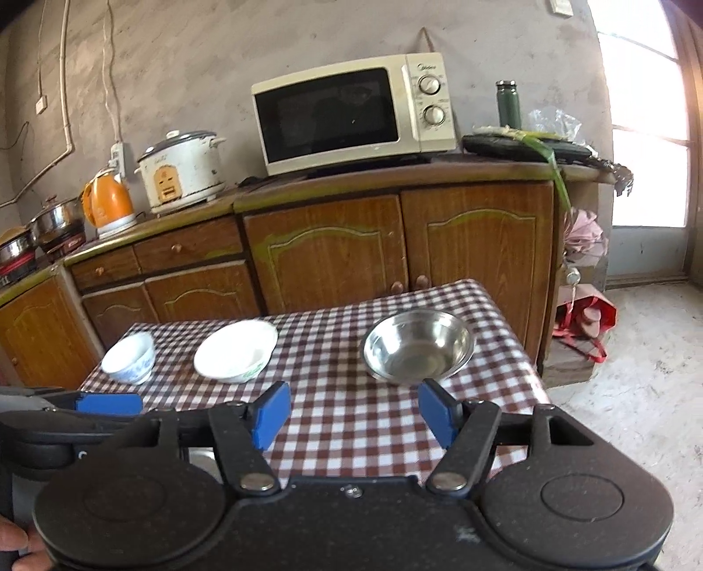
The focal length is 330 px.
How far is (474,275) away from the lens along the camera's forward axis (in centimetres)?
73.4

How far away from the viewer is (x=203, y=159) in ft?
2.729

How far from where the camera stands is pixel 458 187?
64.2 cm

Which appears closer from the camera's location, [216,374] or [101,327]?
[216,374]

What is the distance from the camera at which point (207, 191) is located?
0.871 m

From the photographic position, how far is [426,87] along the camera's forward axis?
0.594 meters

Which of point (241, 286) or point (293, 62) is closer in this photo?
point (241, 286)

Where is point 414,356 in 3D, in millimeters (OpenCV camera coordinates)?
(97, 76, 504)

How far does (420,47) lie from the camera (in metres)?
0.848

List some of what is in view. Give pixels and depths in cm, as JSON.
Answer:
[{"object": "orange kettle", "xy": [108, 204], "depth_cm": 85.1}, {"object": "rice cooker", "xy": [182, 171], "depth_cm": 79.8}, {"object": "microwave", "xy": [352, 114], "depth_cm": 65.3}]

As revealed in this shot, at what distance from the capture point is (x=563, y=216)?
645mm

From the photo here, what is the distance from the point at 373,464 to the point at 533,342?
0.676 metres

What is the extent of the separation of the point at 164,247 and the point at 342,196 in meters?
0.513

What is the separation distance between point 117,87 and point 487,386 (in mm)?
1746

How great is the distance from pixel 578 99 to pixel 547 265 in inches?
31.82

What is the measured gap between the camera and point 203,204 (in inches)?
31.50

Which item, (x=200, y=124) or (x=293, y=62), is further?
(x=200, y=124)

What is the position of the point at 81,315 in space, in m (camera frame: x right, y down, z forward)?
(-1.020, 0.028, 0.915)
